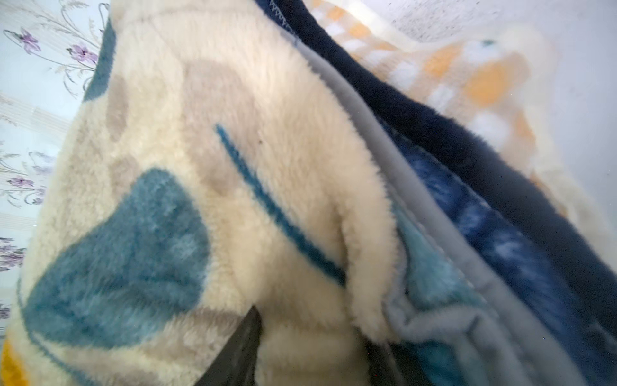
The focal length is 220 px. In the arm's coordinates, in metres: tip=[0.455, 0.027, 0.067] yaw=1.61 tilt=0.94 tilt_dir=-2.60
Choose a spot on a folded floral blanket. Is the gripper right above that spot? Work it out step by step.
Folded floral blanket: pixel (233, 167)
Going straight down, the gripper lands at: (311, 315)
Error right in the picture ≈ -0.009 m
Error up in the picture ≈ 0.052 m
Picture right, in the arm's axes = (cos(yaw), sin(yaw)) = (cos(1.61), sin(1.61)) = (-0.039, 0.999)
Picture up, in the arm's axes = (-sin(yaw), cos(yaw)) = (-0.999, -0.039)
Move = error right * picture right + error up * picture up = -0.009 * (-0.039, 0.999) + 0.052 * (-0.999, -0.039) = (-0.052, -0.011) m
Target = tip + move = (0.455, 0.027) + (-0.052, -0.011) = (0.403, 0.016) m
Length of the move = sqrt((-0.052)^2 + (-0.011)^2) = 0.053 m
Lined up (within 0.02 m)? 0.053 >= 0.02, so no
